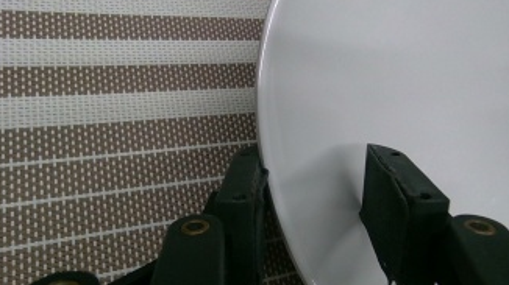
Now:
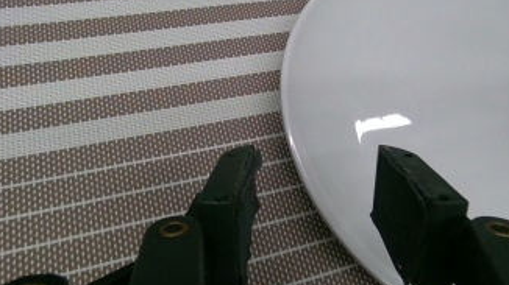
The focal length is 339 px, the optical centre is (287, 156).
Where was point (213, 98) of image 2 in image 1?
[152, 89]
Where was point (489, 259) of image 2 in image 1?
on the gripper
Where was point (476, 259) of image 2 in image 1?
on the gripper
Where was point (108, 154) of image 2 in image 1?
out of view
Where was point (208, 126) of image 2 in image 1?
[142, 124]
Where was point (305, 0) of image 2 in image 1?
out of view
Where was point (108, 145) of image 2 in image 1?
out of view
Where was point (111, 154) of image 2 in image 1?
[1, 149]
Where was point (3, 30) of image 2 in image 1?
out of view
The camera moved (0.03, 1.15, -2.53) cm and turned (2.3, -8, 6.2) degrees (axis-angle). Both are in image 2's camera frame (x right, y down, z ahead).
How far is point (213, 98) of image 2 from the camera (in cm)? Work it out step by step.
In image 1: (152, 89)
Lens distortion: small
Without the rotation = (152, 89) rotated by (-2.3, 8, -6.2) degrees = (200, 117)
Parallax in y = 117 - 98 = 19 px
Pixels from centre = 117 - 156 = -39 px
Depth = (focal length × move down - pixels from centre × move ahead) / parallax = (339 × 1.15 - (-39) × (-2.53)) / 19 = (389.85 - 98.67) / 19 = 291.18 / 19 = 15.3 cm
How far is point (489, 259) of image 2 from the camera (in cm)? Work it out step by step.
In image 1: it moves with the camera, so can't triangulate
Depth by eye ≈ 5.5 cm
